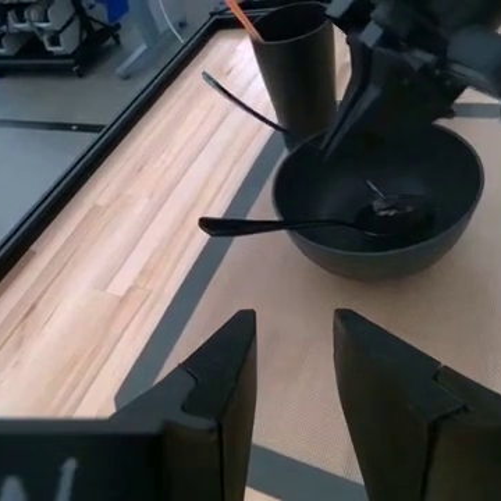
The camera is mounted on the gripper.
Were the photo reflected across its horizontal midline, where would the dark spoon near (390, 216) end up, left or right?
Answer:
right
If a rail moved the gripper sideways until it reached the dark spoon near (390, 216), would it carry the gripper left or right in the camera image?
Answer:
right
